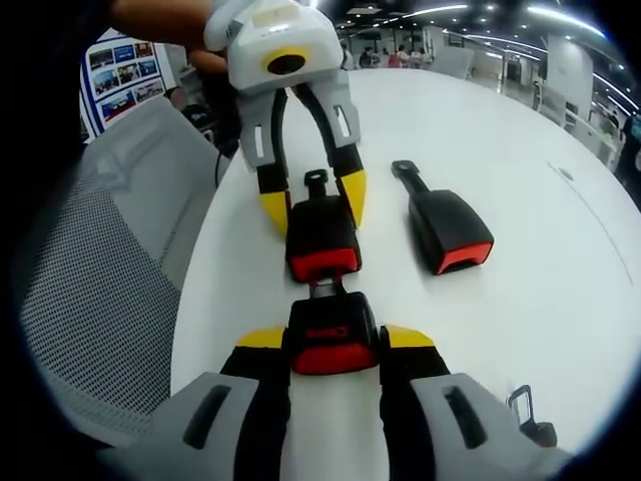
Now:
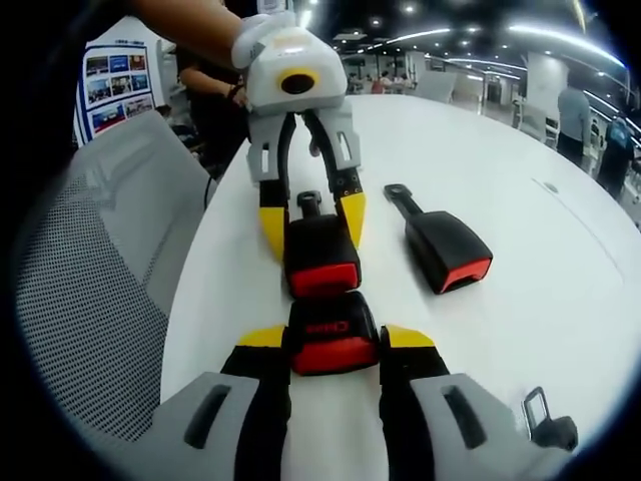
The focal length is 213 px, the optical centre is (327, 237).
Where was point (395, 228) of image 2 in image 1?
[399, 206]
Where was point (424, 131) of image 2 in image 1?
[437, 107]
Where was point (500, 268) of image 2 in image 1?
[502, 251]
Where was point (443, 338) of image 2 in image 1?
[439, 322]
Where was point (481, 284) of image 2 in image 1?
[481, 267]
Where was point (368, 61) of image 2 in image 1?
[384, 35]
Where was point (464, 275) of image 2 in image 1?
[463, 257]
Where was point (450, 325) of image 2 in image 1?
[445, 307]
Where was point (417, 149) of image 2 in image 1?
[429, 125]
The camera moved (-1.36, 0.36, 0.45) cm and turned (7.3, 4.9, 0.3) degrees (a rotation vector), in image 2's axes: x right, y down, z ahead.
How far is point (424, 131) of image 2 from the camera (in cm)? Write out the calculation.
In image 1: (437, 107)
Lens distortion: too large to triangulate
Depth ≈ 47.5 cm
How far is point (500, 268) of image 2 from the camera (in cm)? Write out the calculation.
In image 1: (502, 251)
Lens distortion: too large to triangulate
Depth ≈ 14.7 cm
